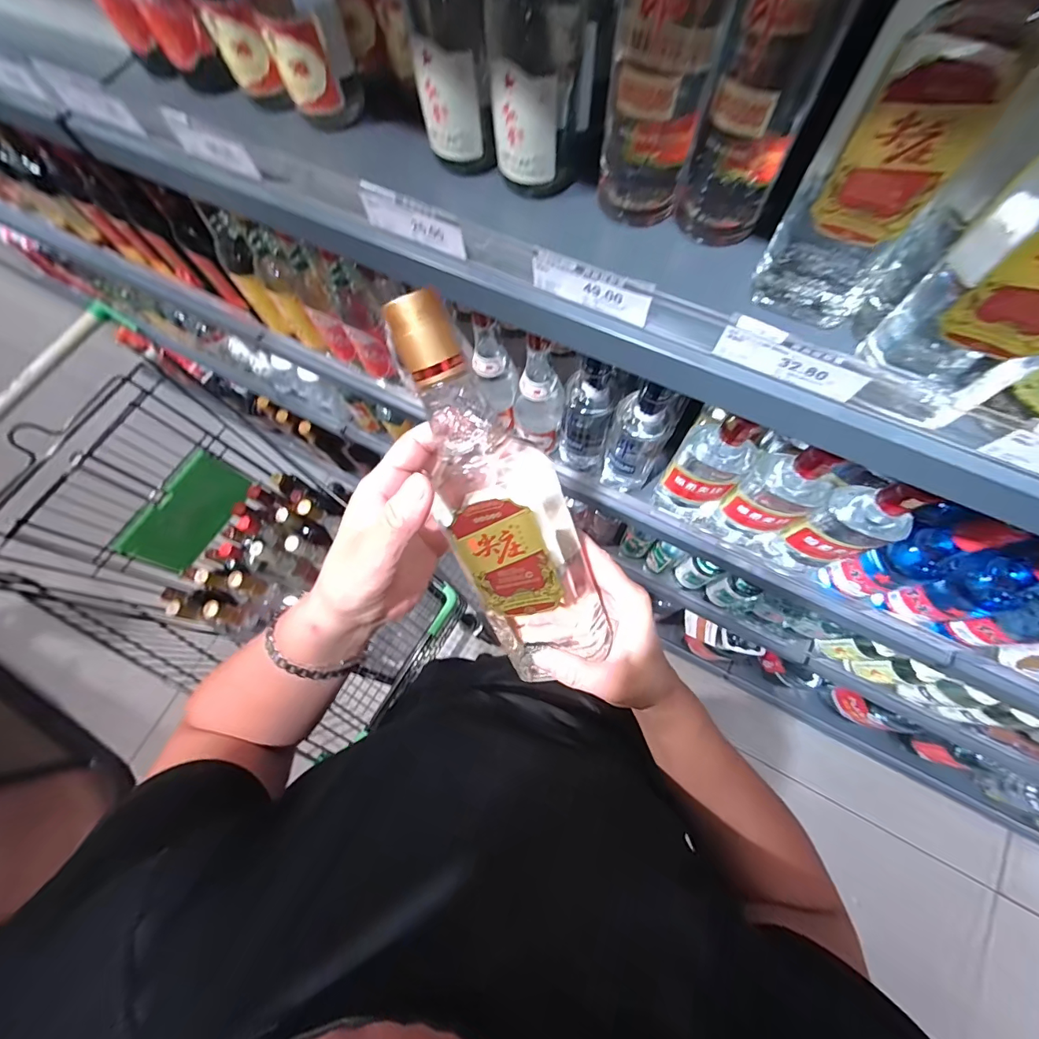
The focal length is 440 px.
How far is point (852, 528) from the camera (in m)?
0.496
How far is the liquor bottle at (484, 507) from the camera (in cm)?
28.0
